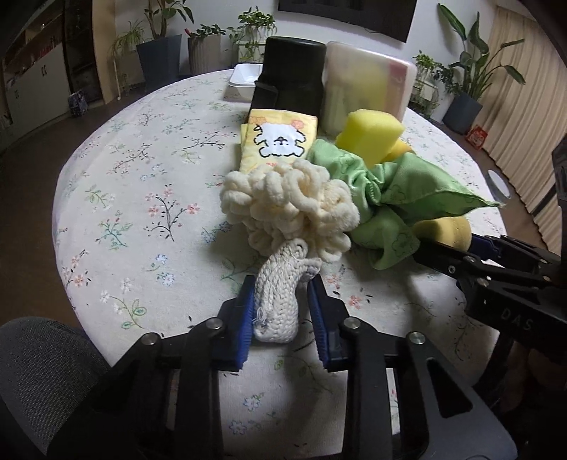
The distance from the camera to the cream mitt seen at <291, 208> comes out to 0.101 metres.
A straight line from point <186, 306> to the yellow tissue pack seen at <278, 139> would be 0.128 metres long.
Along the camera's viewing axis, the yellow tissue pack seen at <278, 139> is 0.150 metres out.
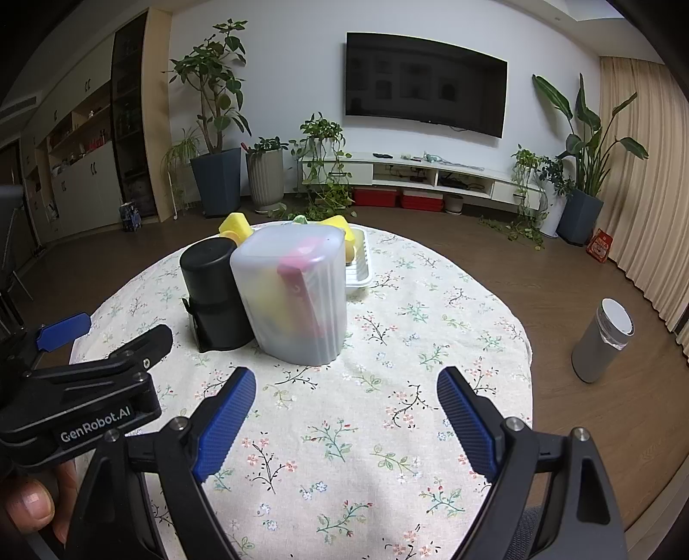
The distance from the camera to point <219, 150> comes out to 1.671 metres.
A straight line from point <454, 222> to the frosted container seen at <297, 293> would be 1.953 metres long.
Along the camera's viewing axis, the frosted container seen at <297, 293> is 0.227 metres out.
